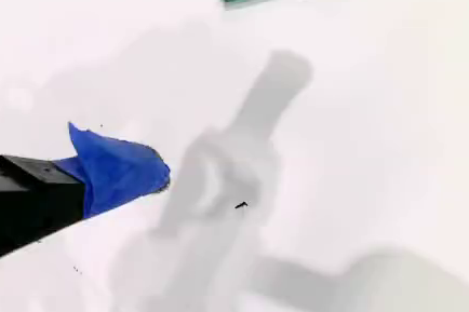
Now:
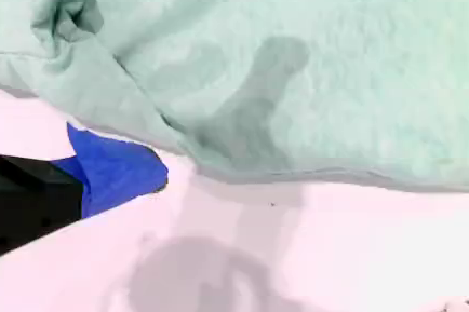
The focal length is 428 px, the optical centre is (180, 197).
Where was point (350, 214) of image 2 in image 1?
out of view
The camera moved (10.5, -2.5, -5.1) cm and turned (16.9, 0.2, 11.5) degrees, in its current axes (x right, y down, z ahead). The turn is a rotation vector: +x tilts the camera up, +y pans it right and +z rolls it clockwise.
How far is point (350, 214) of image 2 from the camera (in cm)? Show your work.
Same point in image 1: out of view, so can't triangulate
Estimated depth ~ 11.0 cm
